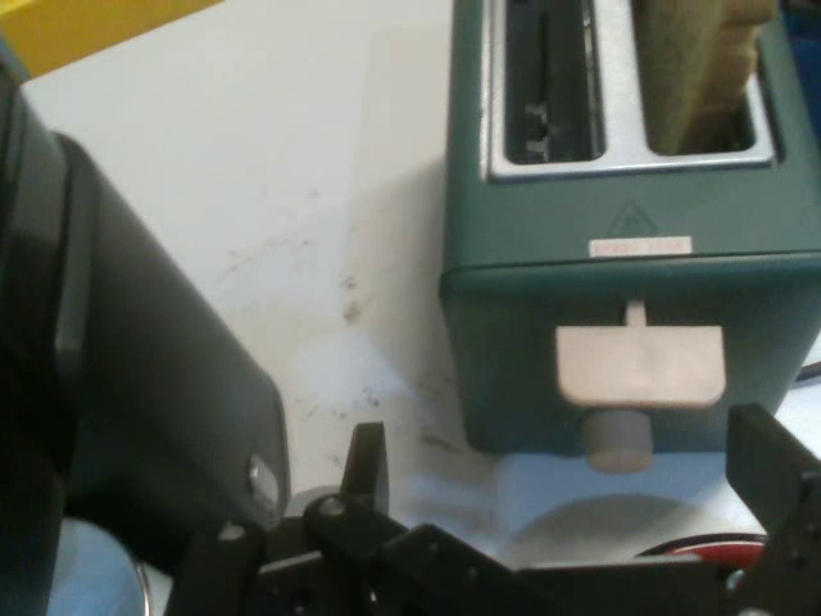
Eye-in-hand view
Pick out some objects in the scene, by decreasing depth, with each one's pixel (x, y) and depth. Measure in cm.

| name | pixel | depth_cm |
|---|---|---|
| bread slice | [697, 58] | 29.1 |
| green toaster | [608, 298] | 25.3 |

